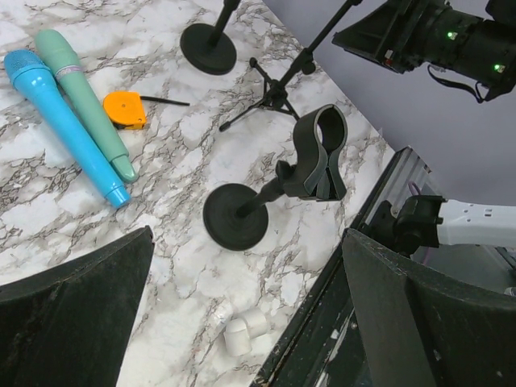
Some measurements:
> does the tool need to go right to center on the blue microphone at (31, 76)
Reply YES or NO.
NO
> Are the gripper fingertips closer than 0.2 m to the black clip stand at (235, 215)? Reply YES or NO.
NO
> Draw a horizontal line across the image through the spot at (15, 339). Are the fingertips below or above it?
above
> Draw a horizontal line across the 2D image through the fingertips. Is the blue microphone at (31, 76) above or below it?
above
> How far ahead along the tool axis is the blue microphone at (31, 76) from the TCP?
around 288 mm
